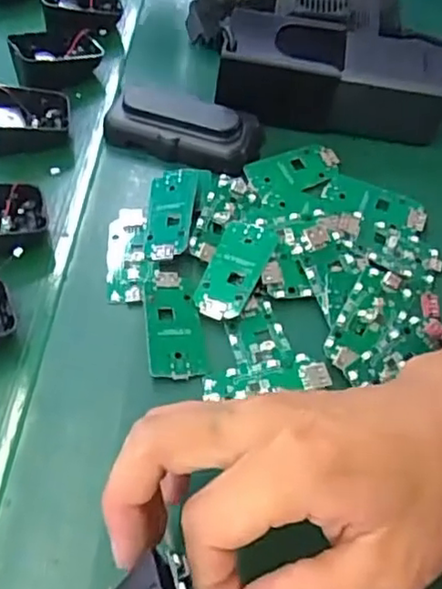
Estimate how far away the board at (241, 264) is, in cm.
36.6
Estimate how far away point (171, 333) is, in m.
0.344
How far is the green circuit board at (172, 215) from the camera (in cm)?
39.0
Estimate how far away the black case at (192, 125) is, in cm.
43.1
